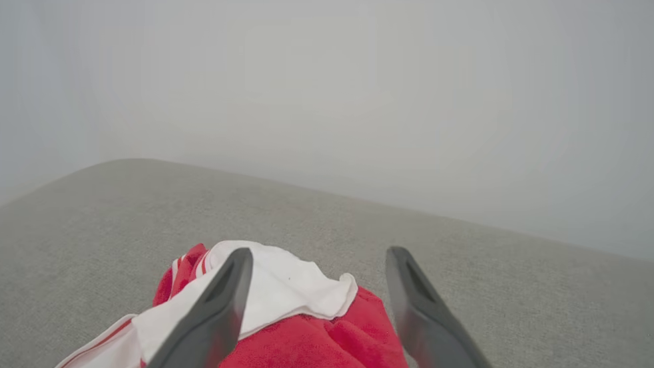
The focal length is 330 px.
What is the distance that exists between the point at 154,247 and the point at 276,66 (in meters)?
0.367

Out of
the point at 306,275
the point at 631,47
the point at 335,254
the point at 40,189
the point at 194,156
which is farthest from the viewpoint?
the point at 194,156

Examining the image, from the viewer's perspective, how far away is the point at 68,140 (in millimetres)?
927

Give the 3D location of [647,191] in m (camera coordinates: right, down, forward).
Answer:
(0.431, 0.010, 0.450)

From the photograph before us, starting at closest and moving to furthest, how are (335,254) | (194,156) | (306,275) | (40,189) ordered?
(306,275), (335,254), (40,189), (194,156)

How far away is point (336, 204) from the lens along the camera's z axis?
427 millimetres

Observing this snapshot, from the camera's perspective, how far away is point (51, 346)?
0.243 m

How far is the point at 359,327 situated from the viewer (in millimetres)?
191

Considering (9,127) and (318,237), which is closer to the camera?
(318,237)

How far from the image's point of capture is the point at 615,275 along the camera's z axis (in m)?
0.314

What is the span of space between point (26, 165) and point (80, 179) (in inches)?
20.44

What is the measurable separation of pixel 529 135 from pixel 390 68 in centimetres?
21.7

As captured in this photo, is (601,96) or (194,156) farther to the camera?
(194,156)

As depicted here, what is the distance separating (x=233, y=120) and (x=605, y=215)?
0.644 metres

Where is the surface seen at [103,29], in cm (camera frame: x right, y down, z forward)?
(-48.2, -33.5, 69.4)

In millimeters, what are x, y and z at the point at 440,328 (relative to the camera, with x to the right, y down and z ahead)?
(26, 33, 74)

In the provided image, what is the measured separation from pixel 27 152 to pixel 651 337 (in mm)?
1226

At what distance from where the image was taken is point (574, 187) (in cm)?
48.2

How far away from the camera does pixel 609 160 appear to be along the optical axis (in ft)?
1.481

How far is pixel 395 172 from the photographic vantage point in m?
0.578

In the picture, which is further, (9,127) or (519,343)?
(9,127)

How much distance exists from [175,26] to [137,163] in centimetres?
26.8

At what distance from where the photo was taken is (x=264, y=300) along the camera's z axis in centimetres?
17.9
